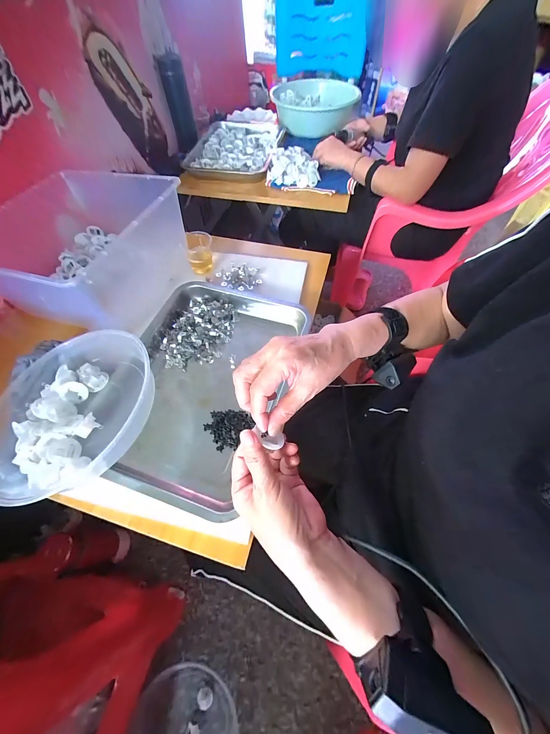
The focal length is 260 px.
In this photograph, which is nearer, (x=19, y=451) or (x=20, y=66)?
(x=19, y=451)

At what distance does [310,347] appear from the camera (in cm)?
26.2

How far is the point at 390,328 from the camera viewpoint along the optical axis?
32.2cm

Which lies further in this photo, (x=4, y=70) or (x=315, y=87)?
(x=315, y=87)

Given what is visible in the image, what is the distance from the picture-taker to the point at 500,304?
231mm

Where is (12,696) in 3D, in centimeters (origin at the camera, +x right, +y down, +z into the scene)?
(-35.0, 44.0, 35.0)

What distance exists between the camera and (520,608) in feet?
0.496

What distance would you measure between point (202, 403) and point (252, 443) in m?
0.195

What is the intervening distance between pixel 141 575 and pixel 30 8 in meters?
1.237

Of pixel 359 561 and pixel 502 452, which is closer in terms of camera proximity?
pixel 502 452

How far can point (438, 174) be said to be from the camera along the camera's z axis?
0.624 metres

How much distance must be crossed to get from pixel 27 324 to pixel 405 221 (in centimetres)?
94.3

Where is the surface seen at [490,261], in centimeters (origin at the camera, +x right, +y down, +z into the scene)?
(22.0, -10.8, 26.7)

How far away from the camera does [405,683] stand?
0.535 feet

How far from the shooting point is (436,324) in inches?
13.66

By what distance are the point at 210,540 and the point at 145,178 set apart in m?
0.627

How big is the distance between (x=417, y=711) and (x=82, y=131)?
1007 mm

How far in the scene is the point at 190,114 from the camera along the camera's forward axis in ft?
2.574

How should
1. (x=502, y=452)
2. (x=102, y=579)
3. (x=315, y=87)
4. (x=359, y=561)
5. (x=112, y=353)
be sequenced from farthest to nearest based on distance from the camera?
(x=315, y=87) > (x=102, y=579) > (x=112, y=353) > (x=359, y=561) > (x=502, y=452)

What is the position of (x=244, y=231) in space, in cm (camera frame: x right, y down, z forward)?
(-13.3, -59.2, 114.2)

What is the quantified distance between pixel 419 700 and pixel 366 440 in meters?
0.260

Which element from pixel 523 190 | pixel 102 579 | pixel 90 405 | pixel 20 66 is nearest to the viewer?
pixel 90 405

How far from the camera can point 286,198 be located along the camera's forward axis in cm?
71.8
